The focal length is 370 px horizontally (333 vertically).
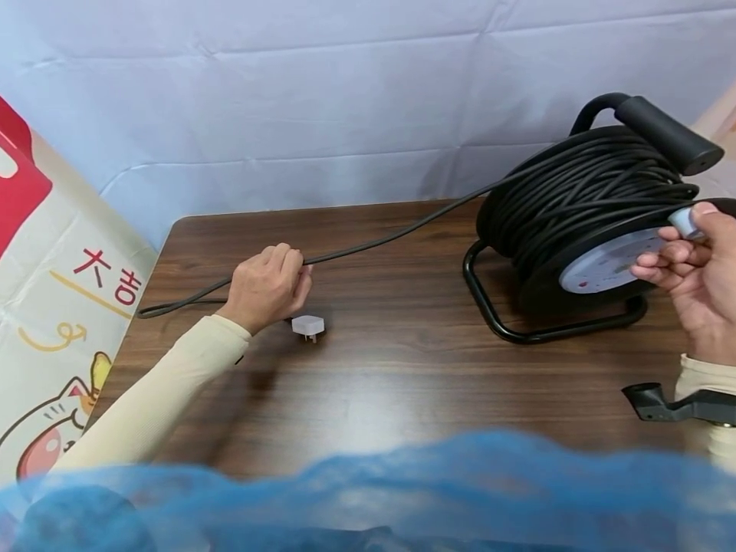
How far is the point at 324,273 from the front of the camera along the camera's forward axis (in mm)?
669

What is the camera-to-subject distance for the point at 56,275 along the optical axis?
523mm

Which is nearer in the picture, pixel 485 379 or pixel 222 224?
pixel 485 379

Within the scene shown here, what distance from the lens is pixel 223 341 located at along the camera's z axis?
42.2 centimetres

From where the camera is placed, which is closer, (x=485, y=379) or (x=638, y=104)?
(x=638, y=104)

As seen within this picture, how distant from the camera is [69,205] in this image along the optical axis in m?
0.550

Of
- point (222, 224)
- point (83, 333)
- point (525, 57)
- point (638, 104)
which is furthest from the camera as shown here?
point (222, 224)

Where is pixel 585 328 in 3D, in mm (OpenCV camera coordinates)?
(322, 87, 577)

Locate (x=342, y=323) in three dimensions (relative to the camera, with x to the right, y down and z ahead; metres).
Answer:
(-0.044, 0.088, 0.613)

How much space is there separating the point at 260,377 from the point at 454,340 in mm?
310

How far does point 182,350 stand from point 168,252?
43.4cm

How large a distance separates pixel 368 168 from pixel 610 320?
0.474 m

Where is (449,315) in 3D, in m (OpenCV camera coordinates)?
(0.131, 0.071, 0.608)

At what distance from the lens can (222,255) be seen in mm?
744

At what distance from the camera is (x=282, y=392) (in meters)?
0.548

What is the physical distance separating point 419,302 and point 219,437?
15.01 inches

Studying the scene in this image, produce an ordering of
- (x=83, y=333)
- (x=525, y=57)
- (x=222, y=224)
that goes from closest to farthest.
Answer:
(x=525, y=57)
(x=83, y=333)
(x=222, y=224)

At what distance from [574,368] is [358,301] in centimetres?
33.2

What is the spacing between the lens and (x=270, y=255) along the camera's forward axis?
0.457 metres

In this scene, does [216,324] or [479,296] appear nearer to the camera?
[216,324]

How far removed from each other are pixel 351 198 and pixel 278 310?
38.8 cm

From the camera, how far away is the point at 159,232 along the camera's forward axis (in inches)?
31.03

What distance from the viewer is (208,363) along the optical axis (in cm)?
40.2
